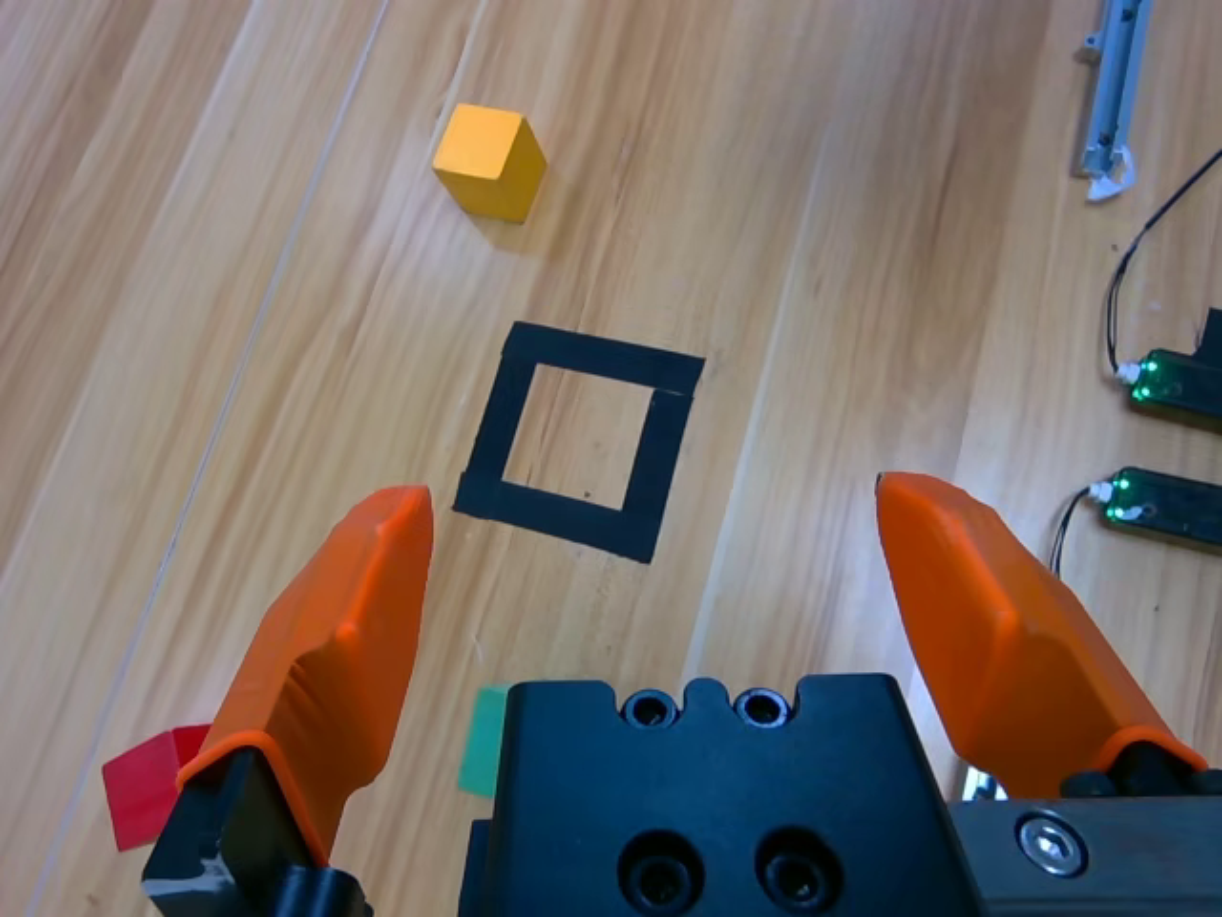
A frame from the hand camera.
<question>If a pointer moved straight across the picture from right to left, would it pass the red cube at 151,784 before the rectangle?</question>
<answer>No.</answer>
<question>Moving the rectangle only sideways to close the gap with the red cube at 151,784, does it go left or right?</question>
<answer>Left.</answer>
